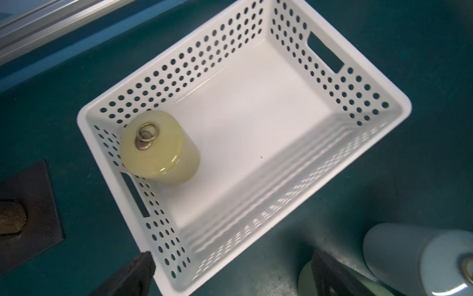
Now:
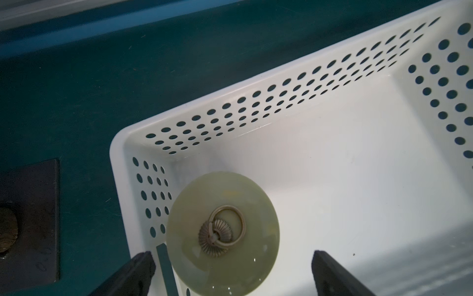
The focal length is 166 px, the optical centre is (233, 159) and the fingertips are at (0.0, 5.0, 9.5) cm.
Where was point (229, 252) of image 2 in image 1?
[152, 144]
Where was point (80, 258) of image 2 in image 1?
[78, 219]
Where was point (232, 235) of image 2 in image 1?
[152, 136]
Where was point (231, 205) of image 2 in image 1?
[149, 122]
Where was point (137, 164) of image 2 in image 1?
[98, 129]
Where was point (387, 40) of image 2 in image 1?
[244, 11]
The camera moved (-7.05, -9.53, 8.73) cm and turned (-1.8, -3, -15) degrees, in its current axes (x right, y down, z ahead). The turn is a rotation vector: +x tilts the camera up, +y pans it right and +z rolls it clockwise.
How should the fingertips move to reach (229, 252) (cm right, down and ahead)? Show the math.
In image 1: (152, 144)
Lens distortion: small
Corrected for the turn = (152, 144) rotated by (1.8, 3, 15) degrees = (169, 120)
Disparity in y = 120 - 252 = -132 px
Pixels from centre = 120 - 159 = -39 px
Depth = (focal length · move down - pixels from centre · move ahead) / disparity = (166 · (-9.53) - (-39) · 8.73) / (-132) = (-1581.98 - (-340.47)) / (-132) = -1241.51 / (-132) = 9.4 cm
Right of the camera ≈ -0.2 cm
Down from the camera ≈ 4.9 cm
From the fingertips = (right, down, depth) - fingertips = (-0.2, 4.9, 9.4) - (0.0, 5.0, 9.5) = (-0.2, -0.1, -0.1) cm
If I closed now, would that point be between the fingertips? yes
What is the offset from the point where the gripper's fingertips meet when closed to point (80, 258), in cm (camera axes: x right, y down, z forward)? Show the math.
In image 1: (78, 219)
Lens distortion: small
Corrected for the turn = (78, 219) rotated by (1.8, 3, 15) degrees = (86, 172)
Disparity in y = 172 - 258 = -86 px
Pixels from centre = 172 - 159 = 13 px
Depth = (focal length · move down - pixels from centre · move ahead) / disparity = (166 · (-9.53) - 13 · 8.73) / (-86) = (-1581.98 - 113.49) / (-86) = -1695.47 / (-86) = 19.7 cm
Right of the camera ≈ -18.3 cm
Down from the camera ≈ 11.0 cm
From the fingertips = (right, down, depth) - fingertips = (-18.3, 11.0, 19.7) - (0.0, 5.0, 9.5) = (-18.3, 6.0, 10.2) cm
If I closed now, would that point be between the fingertips? no
